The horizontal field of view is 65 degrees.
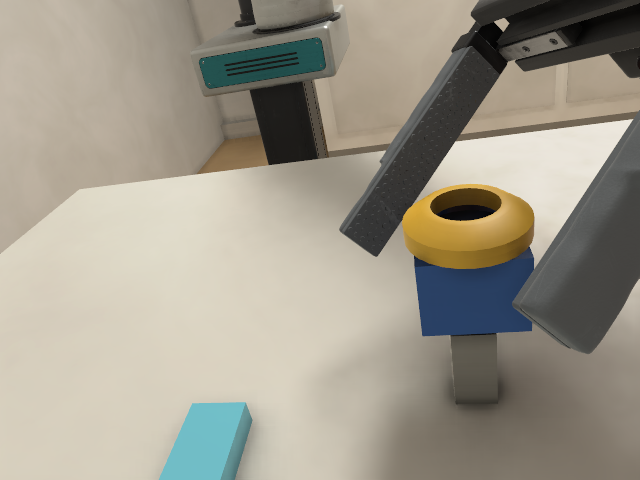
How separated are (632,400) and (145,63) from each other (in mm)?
3123

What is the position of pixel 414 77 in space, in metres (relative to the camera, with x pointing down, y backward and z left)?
(-0.905, -2.802, -0.526)

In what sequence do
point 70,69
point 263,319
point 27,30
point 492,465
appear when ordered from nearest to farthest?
point 492,465
point 263,319
point 27,30
point 70,69

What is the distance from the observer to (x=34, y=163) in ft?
6.616

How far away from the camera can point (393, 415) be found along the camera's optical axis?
0.252 metres

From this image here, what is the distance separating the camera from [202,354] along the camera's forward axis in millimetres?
320

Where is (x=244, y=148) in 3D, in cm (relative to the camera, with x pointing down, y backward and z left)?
(-67.5, -371.5, 55.7)

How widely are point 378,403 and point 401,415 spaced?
14 millimetres

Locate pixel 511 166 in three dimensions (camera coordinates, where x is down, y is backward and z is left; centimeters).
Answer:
(-6.8, -46.5, -17.7)

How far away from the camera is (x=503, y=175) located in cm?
45.2

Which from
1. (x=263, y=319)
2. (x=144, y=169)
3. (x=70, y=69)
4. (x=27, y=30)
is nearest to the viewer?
(x=263, y=319)

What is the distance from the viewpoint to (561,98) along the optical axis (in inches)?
108.64

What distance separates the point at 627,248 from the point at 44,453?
0.963 feet

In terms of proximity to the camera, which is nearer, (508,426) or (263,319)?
(508,426)

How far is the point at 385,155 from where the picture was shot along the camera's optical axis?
0.272m

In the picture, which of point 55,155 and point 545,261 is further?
point 55,155

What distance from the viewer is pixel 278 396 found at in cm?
27.7

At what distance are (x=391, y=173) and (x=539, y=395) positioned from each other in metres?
0.132

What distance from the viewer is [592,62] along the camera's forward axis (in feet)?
8.661

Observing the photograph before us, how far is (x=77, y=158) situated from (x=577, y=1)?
2391mm

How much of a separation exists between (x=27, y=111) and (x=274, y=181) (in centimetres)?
189.5

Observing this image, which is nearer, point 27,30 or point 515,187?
point 515,187

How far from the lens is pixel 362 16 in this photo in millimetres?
2675
